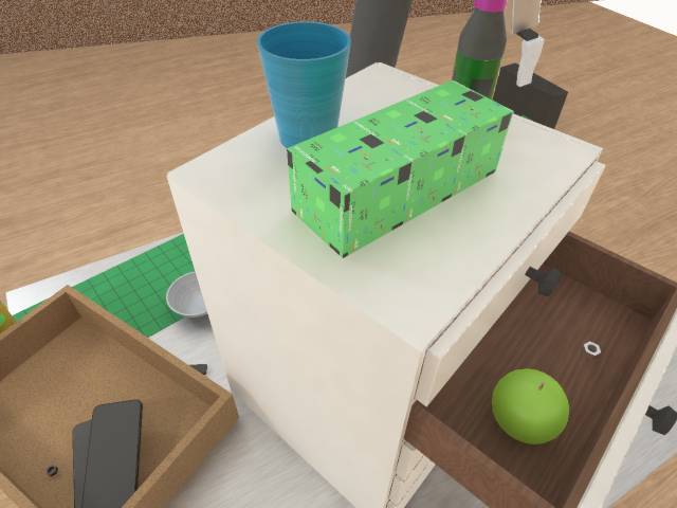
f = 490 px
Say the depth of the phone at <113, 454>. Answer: Roughly 69 cm.
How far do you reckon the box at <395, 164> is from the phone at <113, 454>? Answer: Roughly 59 cm.
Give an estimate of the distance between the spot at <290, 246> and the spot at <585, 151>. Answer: Roughly 34 cm.
